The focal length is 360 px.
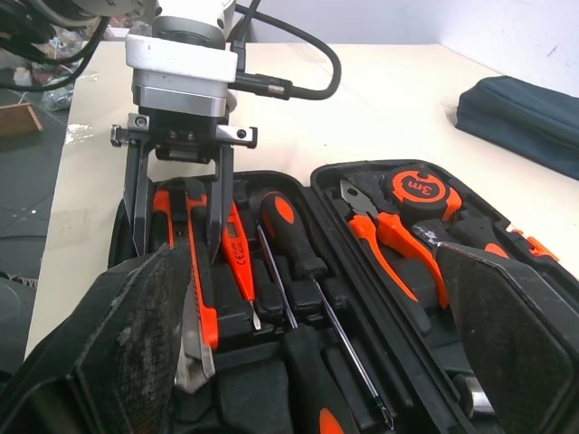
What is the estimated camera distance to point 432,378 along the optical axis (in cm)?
17.9

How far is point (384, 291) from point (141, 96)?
0.172 m

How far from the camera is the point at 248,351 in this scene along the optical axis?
0.654 feet

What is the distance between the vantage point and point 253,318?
205 mm

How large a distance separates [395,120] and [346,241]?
0.973ft

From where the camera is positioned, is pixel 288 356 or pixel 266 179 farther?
pixel 266 179

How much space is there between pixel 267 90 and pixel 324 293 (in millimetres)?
129

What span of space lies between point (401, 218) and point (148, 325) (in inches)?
10.12

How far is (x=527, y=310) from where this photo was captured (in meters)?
0.062

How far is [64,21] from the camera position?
0.269 metres

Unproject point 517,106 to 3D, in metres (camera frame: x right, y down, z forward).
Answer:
(0.294, -0.146, 0.455)

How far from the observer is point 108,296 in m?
0.064

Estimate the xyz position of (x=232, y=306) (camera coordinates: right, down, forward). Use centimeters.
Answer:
(-3.4, 5.0, 20.5)

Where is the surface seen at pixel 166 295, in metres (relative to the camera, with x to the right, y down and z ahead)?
(-0.028, 0.017, 0.079)

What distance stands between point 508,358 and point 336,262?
17.0 centimetres

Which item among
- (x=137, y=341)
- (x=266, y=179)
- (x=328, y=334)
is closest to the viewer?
(x=137, y=341)

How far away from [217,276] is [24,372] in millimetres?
167

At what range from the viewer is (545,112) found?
0.446 meters

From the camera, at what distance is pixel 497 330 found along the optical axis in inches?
2.77

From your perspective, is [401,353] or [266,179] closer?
[401,353]

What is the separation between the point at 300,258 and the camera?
0.771ft

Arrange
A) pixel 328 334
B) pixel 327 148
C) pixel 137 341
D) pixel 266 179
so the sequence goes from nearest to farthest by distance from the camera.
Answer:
pixel 137 341, pixel 328 334, pixel 266 179, pixel 327 148

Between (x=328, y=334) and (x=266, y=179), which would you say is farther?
(x=266, y=179)
